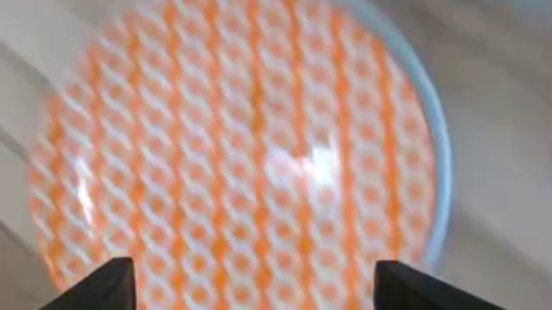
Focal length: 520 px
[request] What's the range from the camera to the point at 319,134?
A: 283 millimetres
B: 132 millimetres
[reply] A
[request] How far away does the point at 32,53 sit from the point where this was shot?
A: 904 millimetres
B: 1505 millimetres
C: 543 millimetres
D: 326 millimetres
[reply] D
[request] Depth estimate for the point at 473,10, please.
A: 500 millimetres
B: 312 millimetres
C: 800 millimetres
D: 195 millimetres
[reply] B
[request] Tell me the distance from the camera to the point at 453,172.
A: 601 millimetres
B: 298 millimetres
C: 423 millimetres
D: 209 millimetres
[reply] B
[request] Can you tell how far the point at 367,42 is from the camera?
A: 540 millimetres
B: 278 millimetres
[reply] B
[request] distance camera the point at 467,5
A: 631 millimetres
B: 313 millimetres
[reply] B
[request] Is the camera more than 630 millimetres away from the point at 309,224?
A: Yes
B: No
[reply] B
